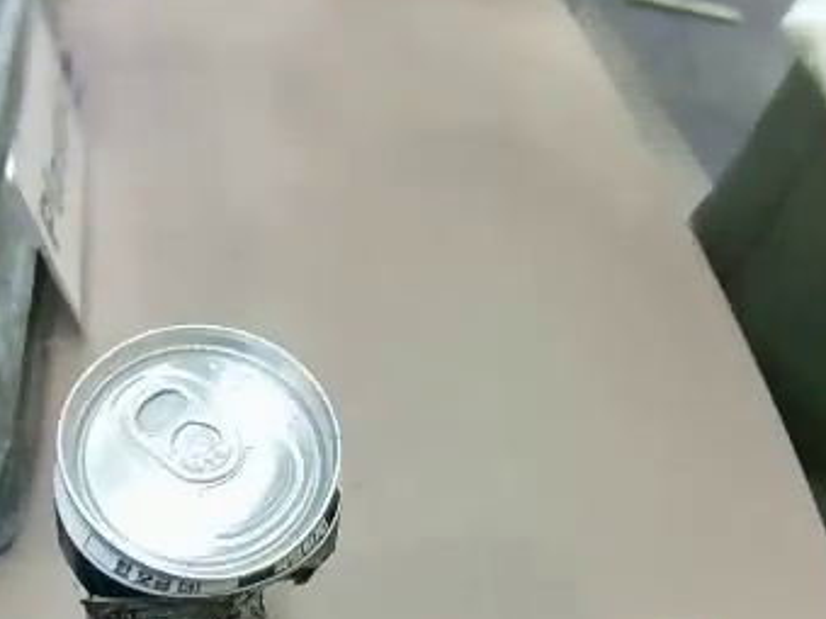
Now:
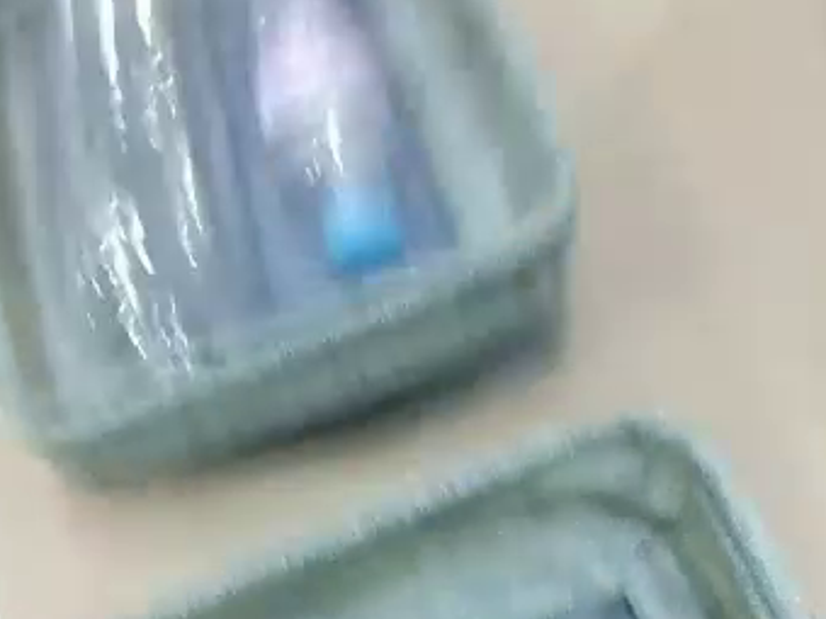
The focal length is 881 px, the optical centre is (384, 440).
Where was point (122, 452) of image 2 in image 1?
out of view
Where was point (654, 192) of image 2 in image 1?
hidden
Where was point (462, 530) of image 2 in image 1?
out of view
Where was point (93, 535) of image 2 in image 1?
out of view
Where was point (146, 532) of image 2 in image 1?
out of view
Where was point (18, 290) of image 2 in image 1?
out of view
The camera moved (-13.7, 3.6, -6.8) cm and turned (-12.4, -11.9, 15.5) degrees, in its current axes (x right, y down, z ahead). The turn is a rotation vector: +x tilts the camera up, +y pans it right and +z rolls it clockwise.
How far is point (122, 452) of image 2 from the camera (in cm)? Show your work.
Same point in image 1: out of view, so can't triangulate
Depth by eye ≈ 29.7 cm
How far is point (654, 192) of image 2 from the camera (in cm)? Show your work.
Same point in image 1: hidden, so can't triangulate
Depth by eye ≈ 38.6 cm
